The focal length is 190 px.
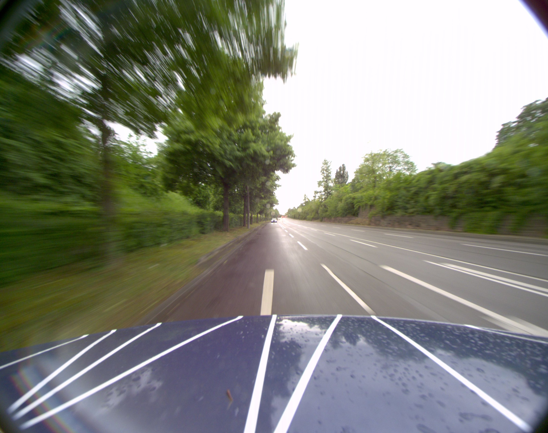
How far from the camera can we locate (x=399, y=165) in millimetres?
39611

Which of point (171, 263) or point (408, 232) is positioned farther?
point (408, 232)

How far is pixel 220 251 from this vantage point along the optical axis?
26.8 ft

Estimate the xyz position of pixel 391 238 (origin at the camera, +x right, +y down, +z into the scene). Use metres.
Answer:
(8.15, 1.37, 13.47)

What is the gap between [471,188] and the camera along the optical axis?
12.4 m

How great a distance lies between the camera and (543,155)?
377 inches

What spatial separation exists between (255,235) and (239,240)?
5.47 metres

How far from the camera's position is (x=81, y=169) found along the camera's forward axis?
10.1 m

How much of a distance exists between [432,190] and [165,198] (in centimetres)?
2560

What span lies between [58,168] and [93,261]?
329 inches

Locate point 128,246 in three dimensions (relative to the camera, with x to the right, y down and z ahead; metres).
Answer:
(-4.00, 0.75, 5.26)

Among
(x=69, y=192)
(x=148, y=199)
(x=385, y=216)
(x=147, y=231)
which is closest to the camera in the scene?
(x=147, y=231)

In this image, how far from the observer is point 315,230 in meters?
23.4

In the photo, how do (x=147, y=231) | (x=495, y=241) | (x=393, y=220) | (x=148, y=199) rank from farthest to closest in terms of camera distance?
(x=393, y=220) → (x=148, y=199) → (x=495, y=241) → (x=147, y=231)

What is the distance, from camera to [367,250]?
913cm

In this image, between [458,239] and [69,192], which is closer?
[69,192]

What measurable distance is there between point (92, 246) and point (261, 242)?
9.46 metres

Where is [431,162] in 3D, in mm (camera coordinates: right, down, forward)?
(14430, -5191, 17743)

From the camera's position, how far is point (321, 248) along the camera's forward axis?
10004 millimetres

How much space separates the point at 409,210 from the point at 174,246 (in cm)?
2034

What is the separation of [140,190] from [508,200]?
659 inches

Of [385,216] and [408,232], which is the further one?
[385,216]

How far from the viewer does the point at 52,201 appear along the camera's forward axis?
8.48 m
